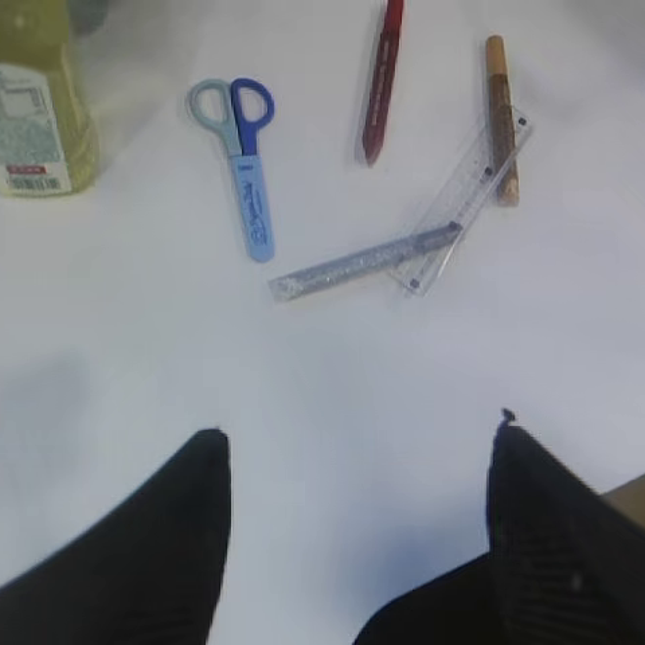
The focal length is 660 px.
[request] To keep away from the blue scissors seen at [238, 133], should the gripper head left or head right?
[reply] right
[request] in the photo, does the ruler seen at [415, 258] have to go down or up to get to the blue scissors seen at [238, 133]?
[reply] up
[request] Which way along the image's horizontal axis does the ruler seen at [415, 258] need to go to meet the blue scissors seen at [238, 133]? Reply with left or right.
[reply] left
